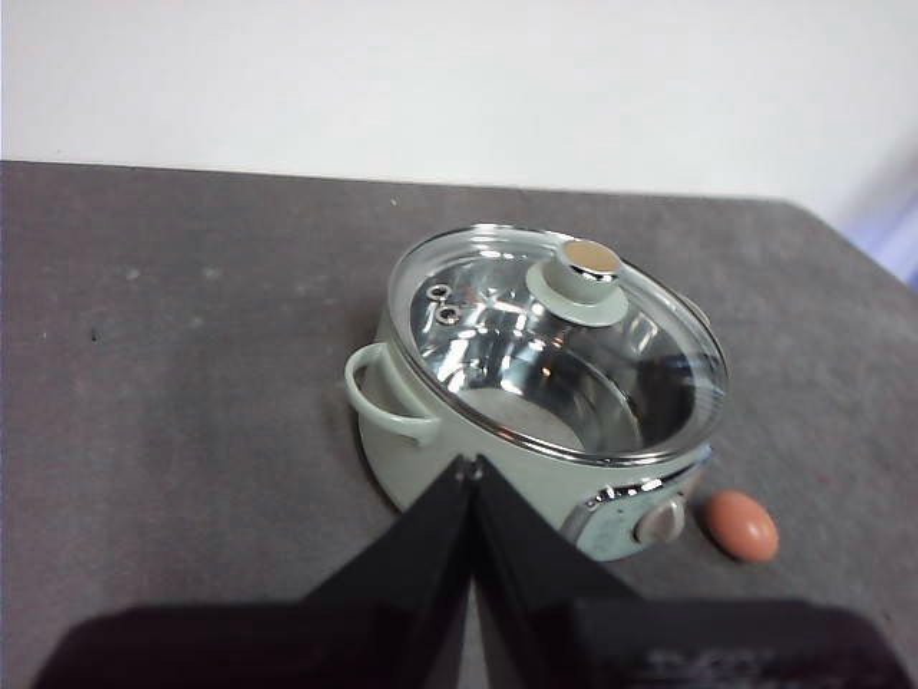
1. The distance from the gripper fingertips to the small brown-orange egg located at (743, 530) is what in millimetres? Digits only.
420
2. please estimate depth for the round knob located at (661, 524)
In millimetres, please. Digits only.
393
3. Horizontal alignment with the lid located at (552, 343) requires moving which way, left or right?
right
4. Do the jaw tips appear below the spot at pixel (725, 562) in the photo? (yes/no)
No
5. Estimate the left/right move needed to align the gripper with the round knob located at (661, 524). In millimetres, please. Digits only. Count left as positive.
-116
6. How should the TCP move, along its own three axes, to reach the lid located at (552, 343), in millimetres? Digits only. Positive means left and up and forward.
[-69, -116, 392]
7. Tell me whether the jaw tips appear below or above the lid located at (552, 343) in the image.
Below
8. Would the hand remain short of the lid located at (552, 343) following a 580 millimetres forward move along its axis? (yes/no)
No
